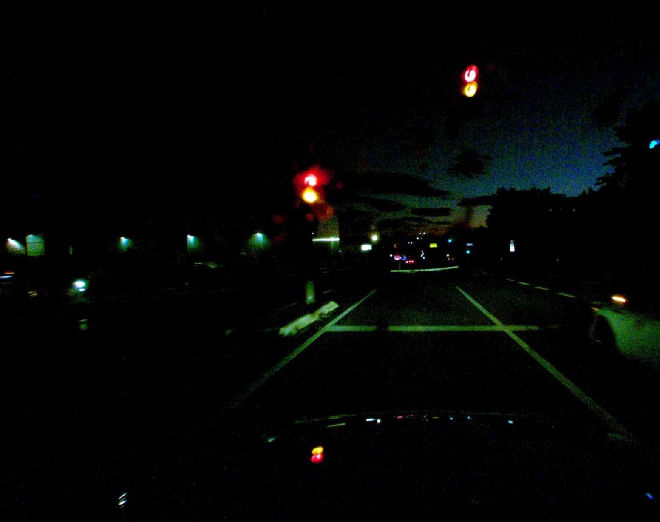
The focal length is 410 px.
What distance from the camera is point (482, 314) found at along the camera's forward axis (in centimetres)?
955

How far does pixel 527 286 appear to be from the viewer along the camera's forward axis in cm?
1700

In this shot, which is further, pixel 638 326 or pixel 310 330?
pixel 310 330

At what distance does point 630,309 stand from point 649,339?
542mm

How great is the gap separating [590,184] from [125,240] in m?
70.6

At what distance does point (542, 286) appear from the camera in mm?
16863

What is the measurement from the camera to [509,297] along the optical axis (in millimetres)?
13181

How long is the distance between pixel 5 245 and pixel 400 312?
336ft

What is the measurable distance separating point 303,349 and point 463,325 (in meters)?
3.50

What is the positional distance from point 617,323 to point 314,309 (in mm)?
7347

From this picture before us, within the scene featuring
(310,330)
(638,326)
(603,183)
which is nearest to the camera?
(638,326)

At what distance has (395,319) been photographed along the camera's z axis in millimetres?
9457

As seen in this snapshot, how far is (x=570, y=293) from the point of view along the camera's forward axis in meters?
13.7

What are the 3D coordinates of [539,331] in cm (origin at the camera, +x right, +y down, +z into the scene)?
(400, 134, 730)

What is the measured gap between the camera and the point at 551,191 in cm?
5916

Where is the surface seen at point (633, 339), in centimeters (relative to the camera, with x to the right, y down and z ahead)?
(351, 91, 421)

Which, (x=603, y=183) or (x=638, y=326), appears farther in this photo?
(x=603, y=183)

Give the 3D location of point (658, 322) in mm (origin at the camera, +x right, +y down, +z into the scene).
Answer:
(3426, 654, 3749)

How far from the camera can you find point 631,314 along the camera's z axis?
426cm

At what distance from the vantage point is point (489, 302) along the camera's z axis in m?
12.0

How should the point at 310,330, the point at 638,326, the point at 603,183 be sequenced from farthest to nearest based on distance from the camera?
the point at 603,183, the point at 310,330, the point at 638,326

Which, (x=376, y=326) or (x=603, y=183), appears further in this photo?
(x=603, y=183)

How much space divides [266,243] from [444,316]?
62.9m
